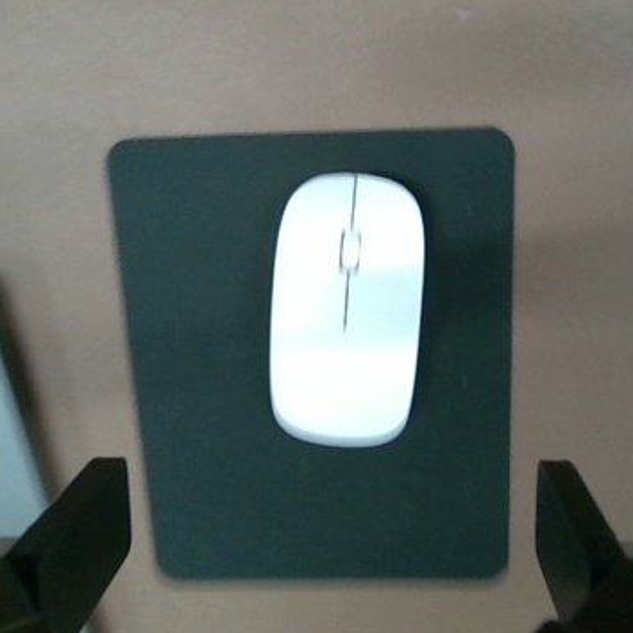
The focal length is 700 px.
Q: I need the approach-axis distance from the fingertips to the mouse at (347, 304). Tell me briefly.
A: 107 millimetres or so.
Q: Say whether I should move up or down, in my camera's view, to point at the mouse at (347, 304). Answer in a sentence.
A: Nudge it up.
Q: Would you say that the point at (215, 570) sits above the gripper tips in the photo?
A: No.
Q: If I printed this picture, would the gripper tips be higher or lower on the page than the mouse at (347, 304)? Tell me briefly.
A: The gripper tips are lower in the picture.
